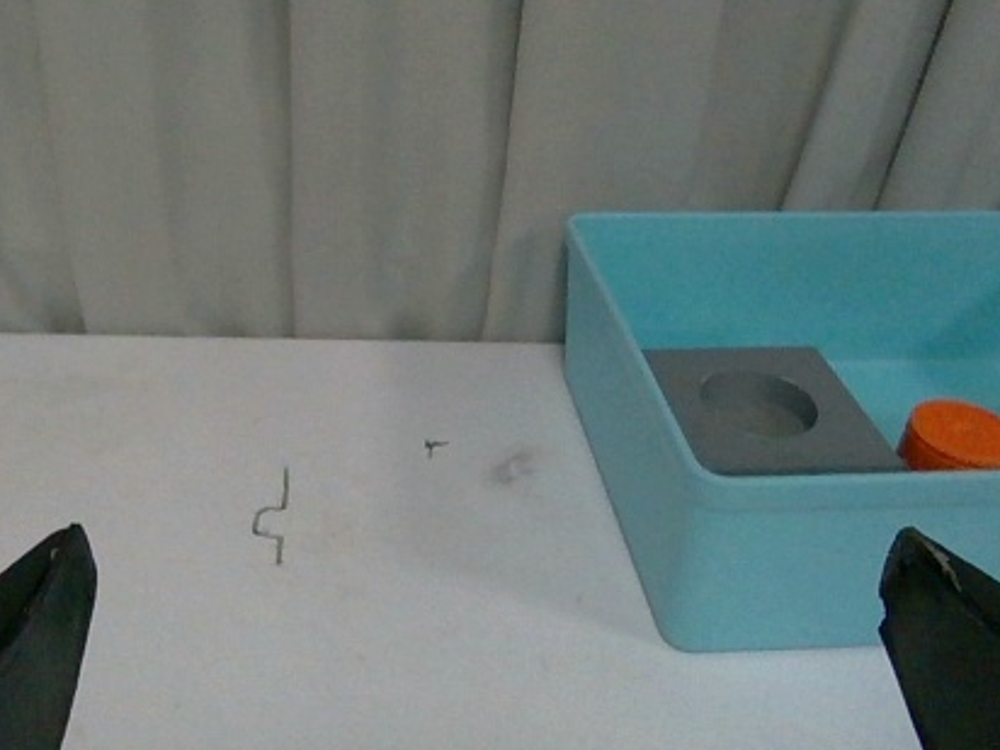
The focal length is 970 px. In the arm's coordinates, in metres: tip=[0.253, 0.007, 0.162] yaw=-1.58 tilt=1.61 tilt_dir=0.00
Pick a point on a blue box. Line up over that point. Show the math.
Blue box: at (773, 557)
Going straight down, the gripper lands: below the picture
Offset right in the picture ~ 0.149 m
Offset up in the picture ~ 0.211 m
Picture right, in the arm's axes = (cos(yaw), sin(yaw)) = (cos(-1.58), sin(-1.58)) = (-0.009, -1.000)
Picture up, in the arm's axes = (-sin(yaw), cos(yaw)) = (1.000, -0.009)
Move = offset right * picture right + offset up * picture up = 0.149 * (-0.009, -1.000) + 0.211 * (1.000, -0.009) = (0.210, -0.151) m
Goal = tip + move = (0.253, 0.007) + (0.210, -0.151) = (0.463, -0.144) m
Distance to move = sqrt(0.210**2 + (-0.151)**2) = 0.259 m
Lined up to begin with (within 0.02 m)? 0.259 >= 0.02, so no
